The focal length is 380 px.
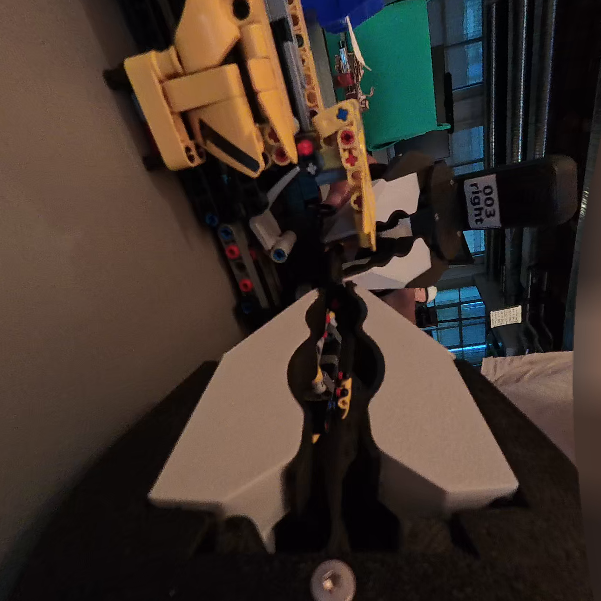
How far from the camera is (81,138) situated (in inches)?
4.35

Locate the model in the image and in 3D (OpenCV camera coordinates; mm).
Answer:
(209, 70), at (-25, -65, 116)

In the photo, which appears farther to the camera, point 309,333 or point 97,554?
point 309,333

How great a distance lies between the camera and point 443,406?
78 mm

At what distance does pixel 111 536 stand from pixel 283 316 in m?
0.067

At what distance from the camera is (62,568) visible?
0.057 metres

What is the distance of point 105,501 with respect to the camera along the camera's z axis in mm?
66

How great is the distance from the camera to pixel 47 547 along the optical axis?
6.0 cm

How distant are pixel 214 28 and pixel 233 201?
0.059m

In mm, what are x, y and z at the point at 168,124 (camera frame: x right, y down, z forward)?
(-39, -54, 125)

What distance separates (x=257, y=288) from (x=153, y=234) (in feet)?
0.185

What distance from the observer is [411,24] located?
1.201 metres

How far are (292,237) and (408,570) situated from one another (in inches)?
6.11

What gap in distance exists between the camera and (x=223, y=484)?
6.6 cm

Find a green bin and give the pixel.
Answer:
(398, 70)

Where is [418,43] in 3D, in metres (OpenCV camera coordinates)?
(0.390, -0.814, 1.211)

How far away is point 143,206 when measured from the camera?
12.9cm
